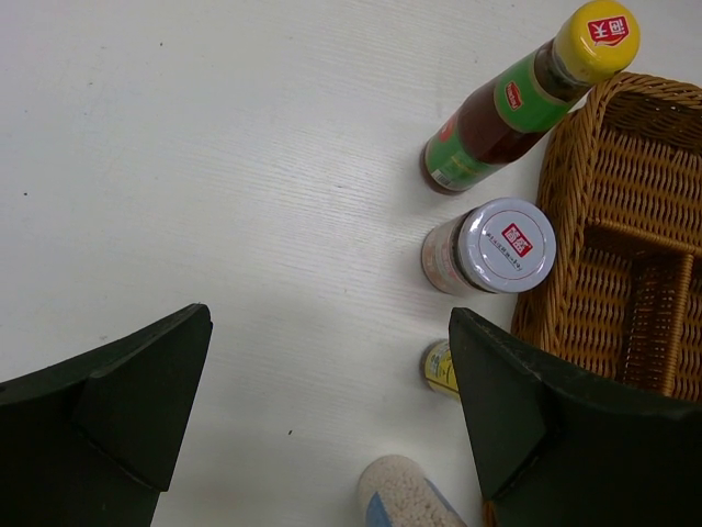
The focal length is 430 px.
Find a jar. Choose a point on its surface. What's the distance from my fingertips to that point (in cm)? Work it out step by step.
Where the fingertips would meet: at (327, 316), depth: about 14.9 cm
Jar: at (499, 247), depth: about 26.9 cm
Ahead = object depth - fingertip depth = 26.9 - 14.9 = 12.0 cm
Right of the fingertips: about 10.4 cm
Down from the fingertips: about -2.9 cm
Straight-line distance = sqrt(ahead^2 + right^2 + down^2) = sqrt(12.0^2 + 10.4^2 + (-2.9)^2) = 16.1 cm
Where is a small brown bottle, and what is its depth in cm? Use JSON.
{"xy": [439, 368], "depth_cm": 31.2}
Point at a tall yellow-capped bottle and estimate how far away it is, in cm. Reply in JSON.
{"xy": [494, 110], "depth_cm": 24.7}
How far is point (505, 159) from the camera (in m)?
0.275
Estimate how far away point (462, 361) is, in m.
0.133
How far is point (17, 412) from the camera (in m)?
0.064
